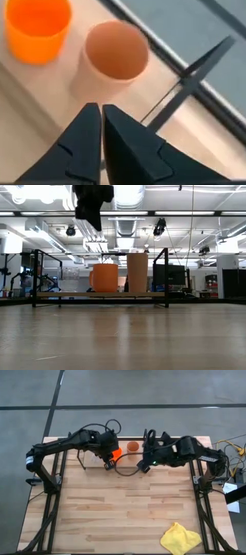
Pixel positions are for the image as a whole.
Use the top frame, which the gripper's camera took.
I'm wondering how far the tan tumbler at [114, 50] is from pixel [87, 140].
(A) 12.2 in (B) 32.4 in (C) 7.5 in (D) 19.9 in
(A)

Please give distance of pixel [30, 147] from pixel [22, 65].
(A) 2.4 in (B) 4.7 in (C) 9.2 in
(B)

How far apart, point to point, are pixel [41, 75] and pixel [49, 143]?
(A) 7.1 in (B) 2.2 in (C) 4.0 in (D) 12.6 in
(C)

